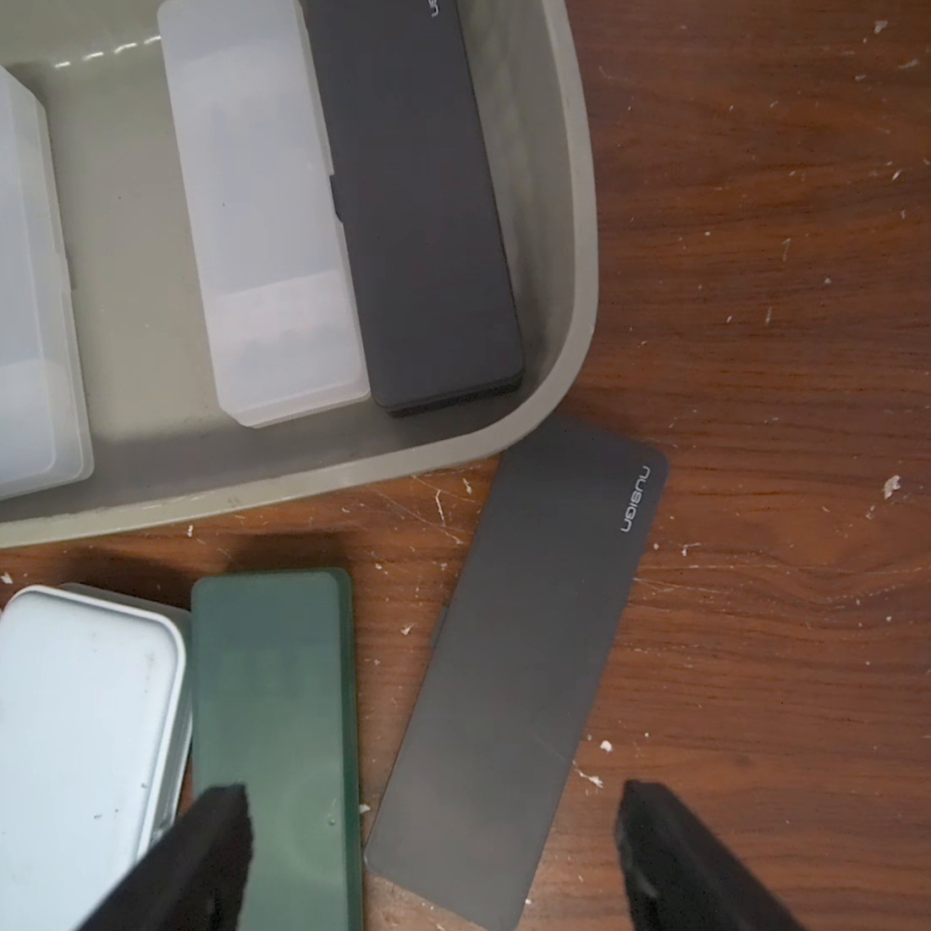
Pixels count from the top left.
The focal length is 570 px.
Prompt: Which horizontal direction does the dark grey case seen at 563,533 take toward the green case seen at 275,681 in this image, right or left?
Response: left

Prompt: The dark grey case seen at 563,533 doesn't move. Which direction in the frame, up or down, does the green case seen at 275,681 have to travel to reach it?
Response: up

